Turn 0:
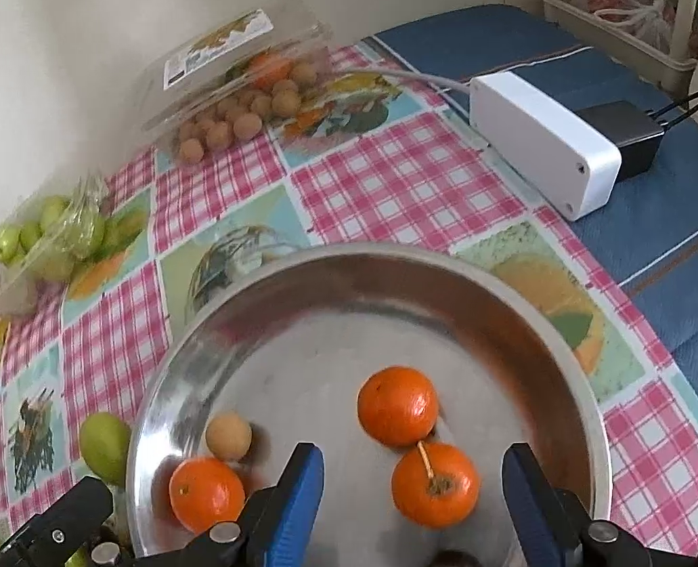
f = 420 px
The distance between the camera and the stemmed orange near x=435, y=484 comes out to 143 millimeters.
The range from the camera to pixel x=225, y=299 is 223 millimeters.
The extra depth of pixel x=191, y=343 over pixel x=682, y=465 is 85 millimeters.
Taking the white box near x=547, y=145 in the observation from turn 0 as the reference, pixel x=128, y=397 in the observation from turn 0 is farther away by 41 millimeters.
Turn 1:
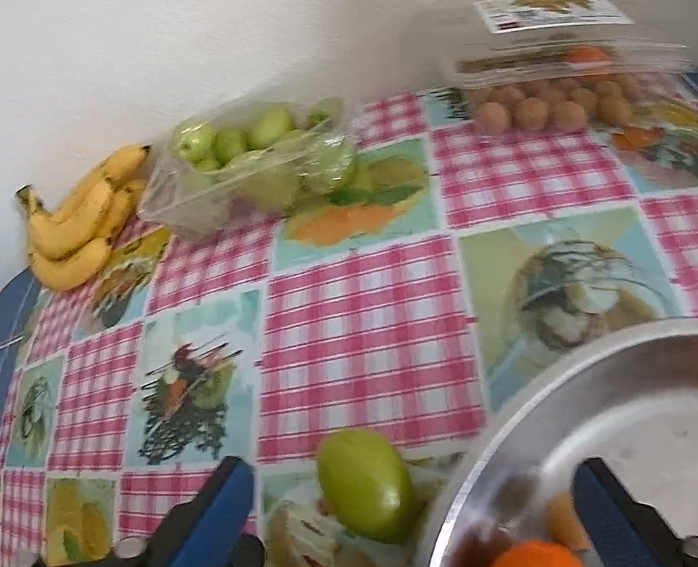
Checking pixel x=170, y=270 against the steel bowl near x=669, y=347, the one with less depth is the steel bowl near x=669, y=347.
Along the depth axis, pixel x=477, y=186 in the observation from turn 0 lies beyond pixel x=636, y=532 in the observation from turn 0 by 129 millimeters.
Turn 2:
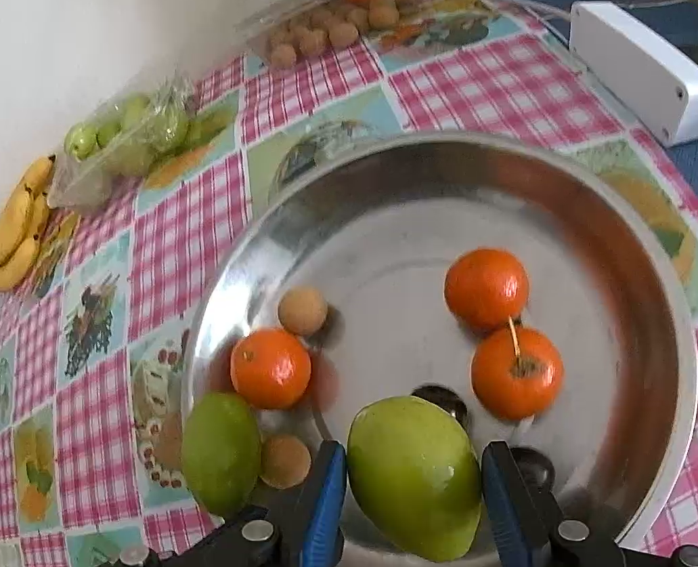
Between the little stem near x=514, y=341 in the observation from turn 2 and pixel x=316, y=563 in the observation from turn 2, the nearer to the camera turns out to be pixel x=316, y=563 in the observation from turn 2.
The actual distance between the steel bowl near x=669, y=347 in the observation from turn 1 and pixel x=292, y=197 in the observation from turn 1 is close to 255 millimeters.
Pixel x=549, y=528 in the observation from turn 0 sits 65 millimeters from the camera.
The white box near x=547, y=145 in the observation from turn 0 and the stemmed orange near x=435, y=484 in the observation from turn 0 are 193 millimeters apart.
